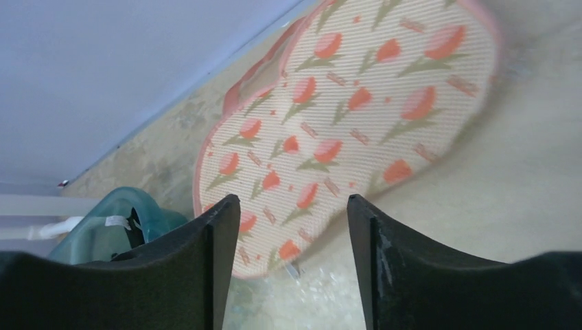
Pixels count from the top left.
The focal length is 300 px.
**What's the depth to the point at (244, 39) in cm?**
Along the camera's viewing axis, the point at (244, 39) is 40.7 centimeters out.

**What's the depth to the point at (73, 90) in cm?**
Along the camera's viewing axis, the point at (73, 90) is 44.7 centimeters out.

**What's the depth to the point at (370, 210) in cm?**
Along the camera's viewing axis, the point at (370, 210) is 11.8 centimeters out.

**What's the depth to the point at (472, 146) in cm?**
Along the camera's viewing axis, the point at (472, 146) is 22.9 centimeters out.

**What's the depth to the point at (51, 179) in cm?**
Along the camera's viewing axis, the point at (51, 179) is 70.8 centimeters out.

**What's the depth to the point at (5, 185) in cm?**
Along the camera's viewing axis, the point at (5, 185) is 67.1 centimeters out.

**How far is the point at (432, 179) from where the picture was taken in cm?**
From the viewpoint of this photo, the point at (432, 179) is 24.2 centimeters away.

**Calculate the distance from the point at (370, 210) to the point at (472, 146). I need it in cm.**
The point at (472, 146) lies at a distance from the point at (370, 210) of about 15.8 centimeters.

